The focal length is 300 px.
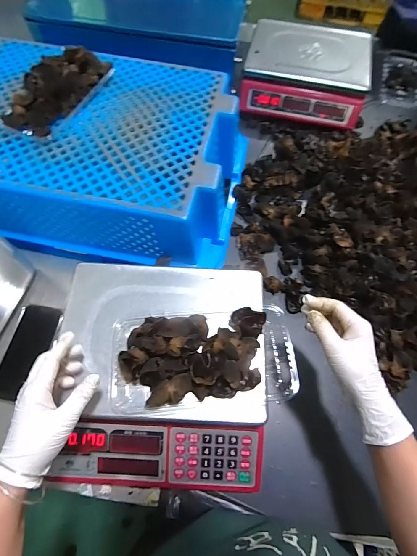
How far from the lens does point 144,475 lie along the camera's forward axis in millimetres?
404

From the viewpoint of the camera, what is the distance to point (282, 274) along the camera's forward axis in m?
0.586

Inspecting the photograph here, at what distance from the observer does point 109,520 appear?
40.09 inches

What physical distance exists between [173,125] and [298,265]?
352mm

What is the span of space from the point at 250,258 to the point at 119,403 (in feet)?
1.161

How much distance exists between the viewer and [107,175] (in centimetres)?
47.3

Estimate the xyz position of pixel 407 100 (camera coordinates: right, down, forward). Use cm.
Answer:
(53.9, -47.9, 79.9)

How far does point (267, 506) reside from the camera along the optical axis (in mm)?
423

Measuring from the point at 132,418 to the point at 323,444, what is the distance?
0.304 m

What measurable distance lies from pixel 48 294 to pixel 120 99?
0.393 meters

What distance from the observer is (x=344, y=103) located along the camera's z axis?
2.309 feet

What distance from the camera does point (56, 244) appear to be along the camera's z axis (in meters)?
0.581

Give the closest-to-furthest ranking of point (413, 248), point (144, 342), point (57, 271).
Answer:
point (144, 342), point (413, 248), point (57, 271)

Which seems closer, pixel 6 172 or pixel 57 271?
pixel 6 172

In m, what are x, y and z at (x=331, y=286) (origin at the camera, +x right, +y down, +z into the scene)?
(0.226, 0.015, 0.546)

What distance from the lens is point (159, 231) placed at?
480 mm

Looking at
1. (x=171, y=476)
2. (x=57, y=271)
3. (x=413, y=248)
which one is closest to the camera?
(x=171, y=476)

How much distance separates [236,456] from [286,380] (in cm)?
12.7

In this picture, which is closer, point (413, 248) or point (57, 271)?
point (413, 248)

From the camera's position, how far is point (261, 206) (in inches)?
25.20

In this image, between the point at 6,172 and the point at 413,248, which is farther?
the point at 413,248

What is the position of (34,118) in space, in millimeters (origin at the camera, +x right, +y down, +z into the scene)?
(-292, -268, 497)

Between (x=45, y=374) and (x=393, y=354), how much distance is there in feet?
1.710
